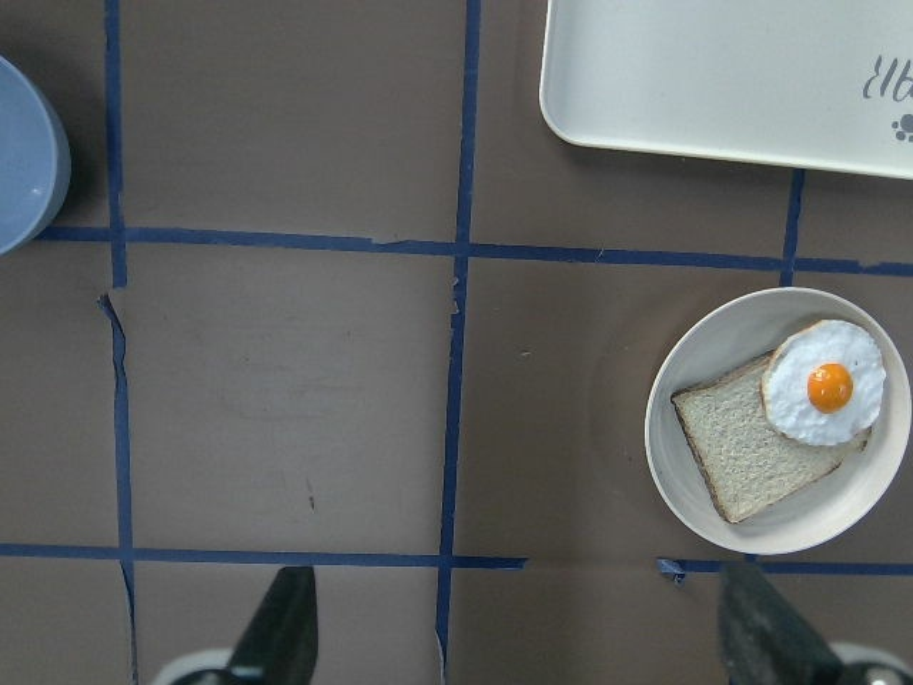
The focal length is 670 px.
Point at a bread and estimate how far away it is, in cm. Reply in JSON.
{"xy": [752, 467], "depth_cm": 48.7}
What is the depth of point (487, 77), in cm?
44.4
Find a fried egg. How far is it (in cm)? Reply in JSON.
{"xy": [822, 381], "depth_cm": 45.5}
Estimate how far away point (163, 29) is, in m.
0.427
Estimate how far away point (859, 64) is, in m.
0.452
